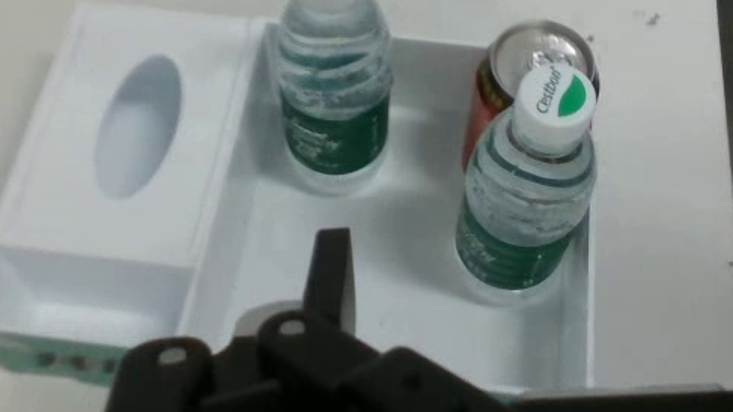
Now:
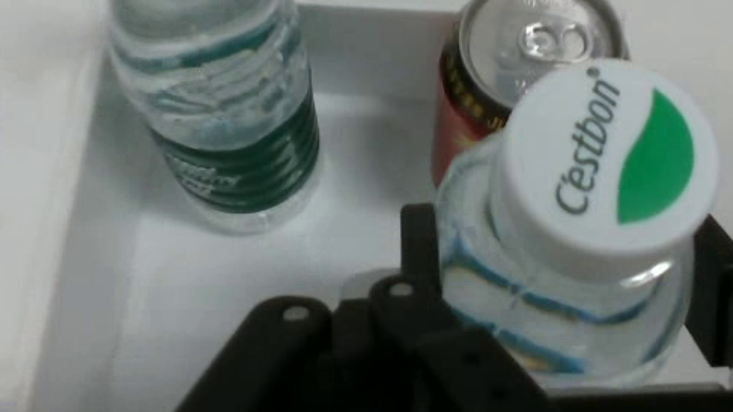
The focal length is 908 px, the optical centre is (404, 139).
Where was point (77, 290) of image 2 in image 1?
[228, 211]
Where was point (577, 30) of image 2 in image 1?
[565, 58]
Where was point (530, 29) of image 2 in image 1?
[536, 55]
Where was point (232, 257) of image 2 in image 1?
[319, 210]
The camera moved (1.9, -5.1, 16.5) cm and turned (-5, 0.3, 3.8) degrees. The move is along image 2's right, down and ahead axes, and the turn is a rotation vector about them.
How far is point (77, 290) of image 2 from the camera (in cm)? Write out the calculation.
In image 1: (228, 211)
Lens distortion: small
With the camera's turn undone = (228, 211) rotated by (5, -0.3, -3.8) degrees = (226, 143)
Disparity in x = 226 - 77 = 149 px
Pixels from centre = 226 - 404 = -178 px
Depth = (focal length * move right - pixels from centre * move ahead) / disparity = (908 * 1.9 - (-178) * 16.5) / 149 = (1725.2 - (-2937)) / 149 = 4662.2 / 149 = 31.3 cm
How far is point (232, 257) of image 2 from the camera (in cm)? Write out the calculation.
In image 1: (319, 210)
Lens distortion: small
With the camera's turn undone = (319, 210) rotated by (5, -0.3, -3.8) degrees = (317, 136)
Disparity in y = 136 - 257 = -121 px
Pixels from centre = 136 - 139 = -3 px
Depth = (focal length * move down - pixels from centre * move ahead) / disparity = (908 * (-5.1) - (-3) * 16.5) / (-121) = (-4630.8 - (-49.5)) / (-121) = -4581.3 / (-121) = 37.9 cm
